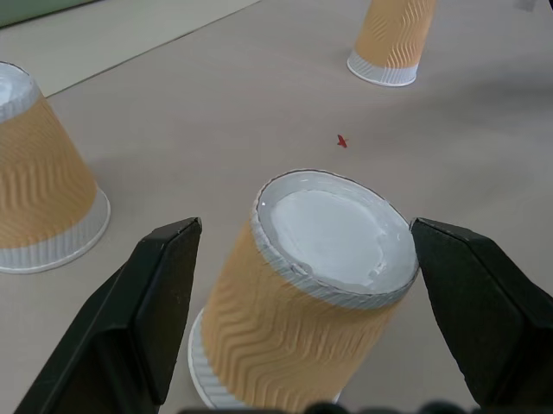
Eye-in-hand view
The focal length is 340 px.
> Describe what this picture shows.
A gripper's two black fingers are on either side of an upside-down paper cup on a pale table, with two more upside-down cups nearby.
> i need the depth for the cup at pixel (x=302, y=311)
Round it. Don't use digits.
Nine centimetres
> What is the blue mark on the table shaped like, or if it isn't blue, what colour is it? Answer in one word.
Red
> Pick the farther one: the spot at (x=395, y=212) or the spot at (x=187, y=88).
The spot at (x=187, y=88)
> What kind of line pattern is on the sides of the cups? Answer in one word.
Wavy
